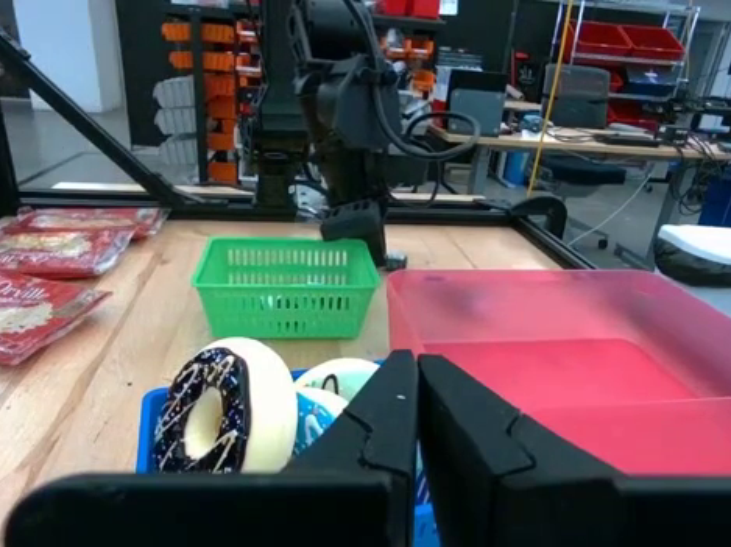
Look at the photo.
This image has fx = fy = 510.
Prompt: How far past the fingertips, in the pointing direction, is the frosted donut near (225, 434)? Give it in cm. Leave out the unit.
Response: 8.2

Prompt: How far left or right of the fingertips is the frosted donut near (225, 434)? Give it in cm. Leave out the unit. Count right as positive.
Response: -7.0

Prompt: How much do I need to move up or down, in my own frame, to center the gripper on the frosted donut near (225, 434)? Give it in cm. Leave out the unit. Use signs: + is down.
Response: +8.0

